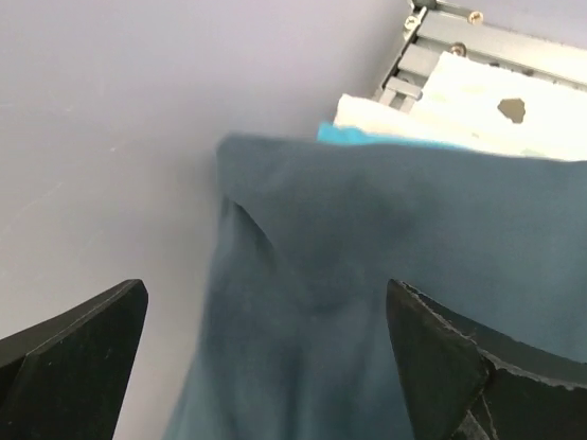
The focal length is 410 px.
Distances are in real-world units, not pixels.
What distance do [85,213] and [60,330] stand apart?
11.0cm

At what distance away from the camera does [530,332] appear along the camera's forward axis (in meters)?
0.156

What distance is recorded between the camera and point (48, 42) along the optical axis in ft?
0.483

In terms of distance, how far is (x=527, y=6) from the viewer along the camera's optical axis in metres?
0.274

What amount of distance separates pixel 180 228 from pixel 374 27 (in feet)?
0.697

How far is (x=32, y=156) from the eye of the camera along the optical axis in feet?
0.528

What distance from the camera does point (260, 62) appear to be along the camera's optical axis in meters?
0.238

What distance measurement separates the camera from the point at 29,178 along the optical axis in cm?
16.4

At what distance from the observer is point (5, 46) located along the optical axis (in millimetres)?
138

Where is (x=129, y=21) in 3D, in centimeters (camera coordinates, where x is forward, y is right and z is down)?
(16.8, -6.7, -8.2)

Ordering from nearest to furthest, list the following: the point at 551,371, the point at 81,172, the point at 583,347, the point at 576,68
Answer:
the point at 551,371
the point at 583,347
the point at 81,172
the point at 576,68

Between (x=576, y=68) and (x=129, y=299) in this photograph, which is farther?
(x=576, y=68)

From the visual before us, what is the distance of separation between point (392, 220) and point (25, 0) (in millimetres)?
157

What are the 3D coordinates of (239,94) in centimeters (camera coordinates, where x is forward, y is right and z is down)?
(23.8, -3.1, -7.2)

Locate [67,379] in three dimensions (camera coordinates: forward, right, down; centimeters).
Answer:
(9.3, -5.2, 3.6)

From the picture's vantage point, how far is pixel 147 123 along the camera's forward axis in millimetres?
197

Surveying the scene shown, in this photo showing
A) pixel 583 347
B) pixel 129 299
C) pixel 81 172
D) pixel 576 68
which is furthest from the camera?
pixel 576 68

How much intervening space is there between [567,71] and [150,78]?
0.840 ft

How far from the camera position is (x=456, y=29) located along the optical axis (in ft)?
1.015

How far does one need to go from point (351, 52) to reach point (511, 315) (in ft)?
0.729

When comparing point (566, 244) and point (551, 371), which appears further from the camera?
point (566, 244)

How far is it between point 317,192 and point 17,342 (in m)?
0.122
